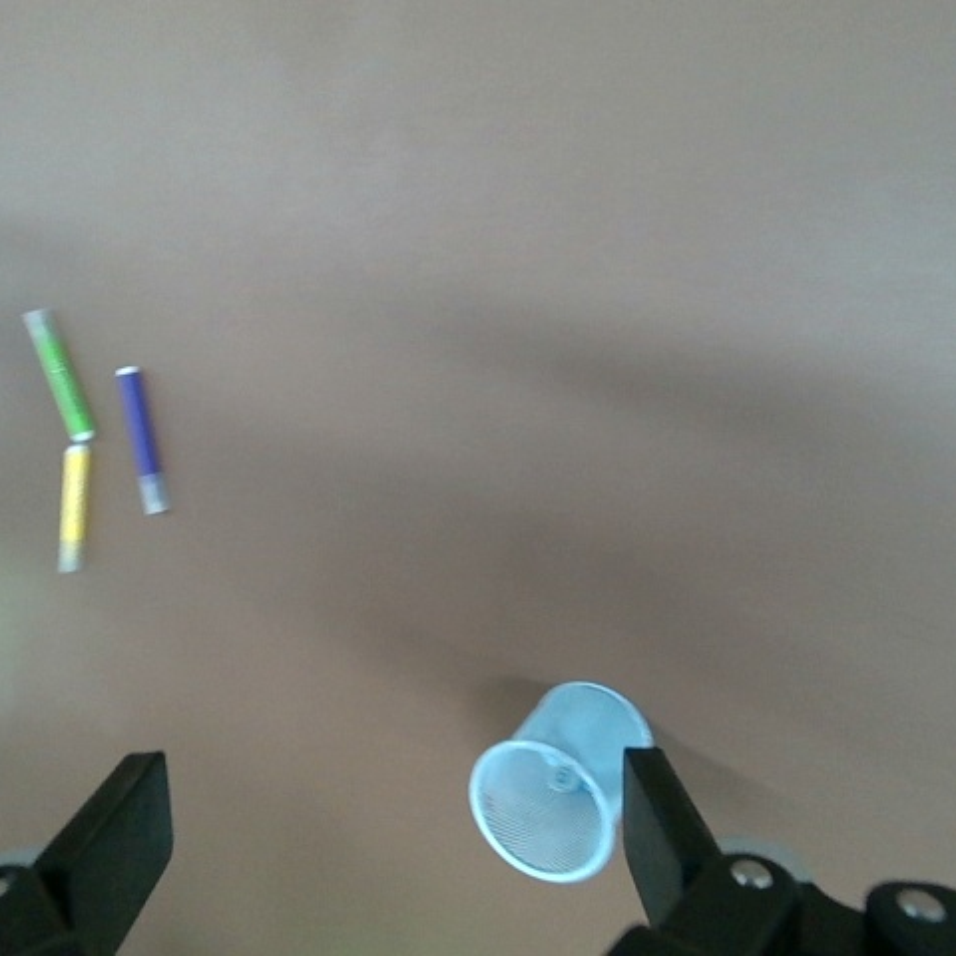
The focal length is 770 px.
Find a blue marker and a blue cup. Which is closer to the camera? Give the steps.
Blue marker: pixel (152, 486), depth: about 70.2 cm
Blue cup: pixel (546, 787), depth: about 53.7 cm
Depths: 53.7 < 70.2
Closer: blue cup
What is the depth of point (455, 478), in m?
0.561
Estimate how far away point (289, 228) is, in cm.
59.5
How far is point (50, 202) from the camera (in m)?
0.717
